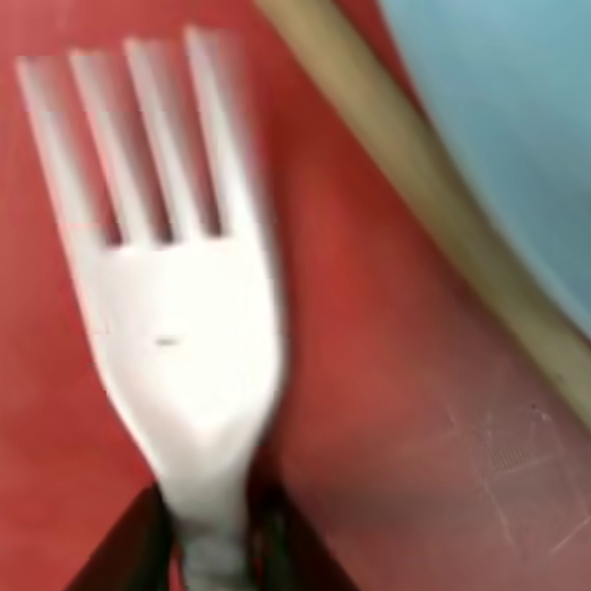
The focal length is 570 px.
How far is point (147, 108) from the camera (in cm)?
6.5
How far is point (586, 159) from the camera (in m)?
0.065
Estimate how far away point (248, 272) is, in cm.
7.2
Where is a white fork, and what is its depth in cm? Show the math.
Location: (180, 307)
Endpoints: (93, 354), (282, 304)
Apparent size = sqrt((282 - 93)^2 + (354 - 304)^2) = 196 px
Physical size: about 2.7 cm
Distance from the camera = focal length * physical size / apparent size = 570 * 2.7 / 196 = 7.9 cm
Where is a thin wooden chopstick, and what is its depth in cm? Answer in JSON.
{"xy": [386, 122], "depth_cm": 6.6}
